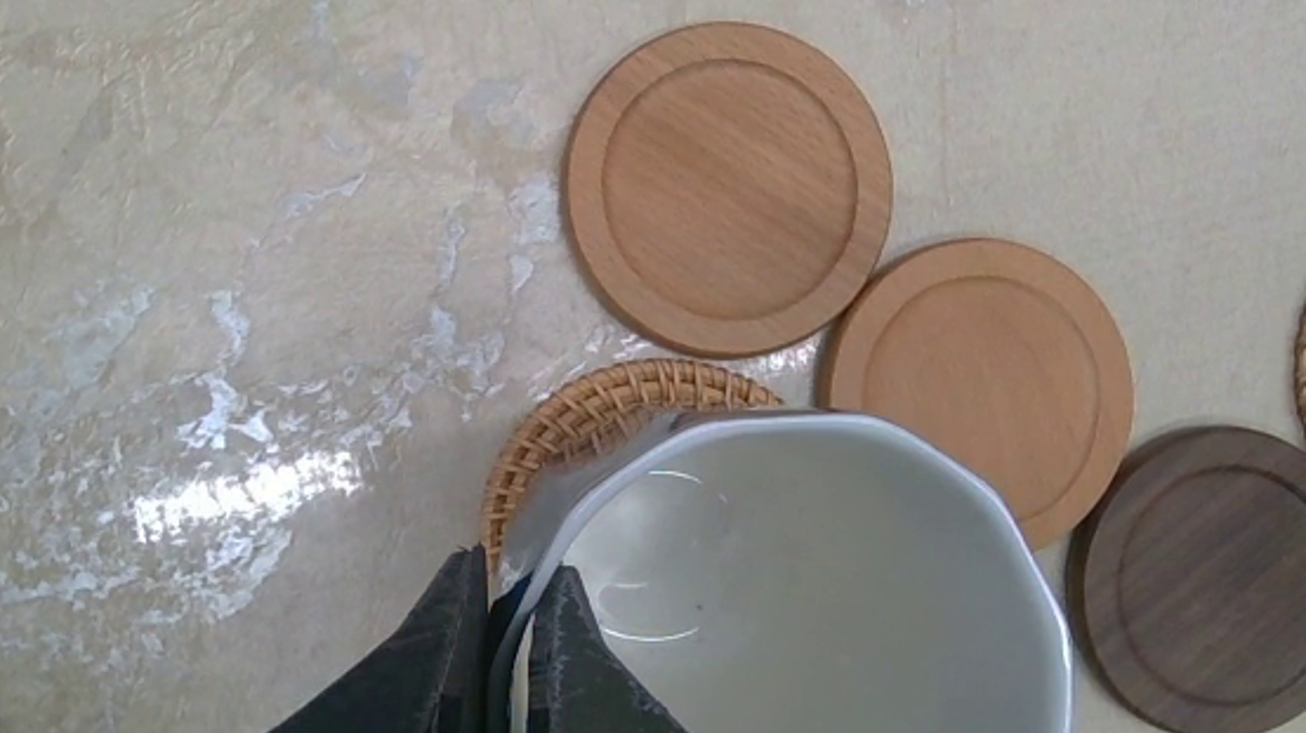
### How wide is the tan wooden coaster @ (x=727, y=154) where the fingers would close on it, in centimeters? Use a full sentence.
The width across the tan wooden coaster @ (x=727, y=154) works out to 8.8 cm.

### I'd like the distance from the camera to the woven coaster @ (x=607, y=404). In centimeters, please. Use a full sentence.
The estimated depth of the woven coaster @ (x=607, y=404) from the camera is 24.6 cm.

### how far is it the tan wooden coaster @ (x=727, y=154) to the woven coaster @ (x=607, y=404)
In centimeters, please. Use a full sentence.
The estimated distance from the woven coaster @ (x=607, y=404) to the tan wooden coaster @ (x=727, y=154) is 7.5 cm.

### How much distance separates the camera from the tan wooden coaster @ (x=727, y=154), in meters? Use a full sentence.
The depth of the tan wooden coaster @ (x=727, y=154) is 0.247 m.

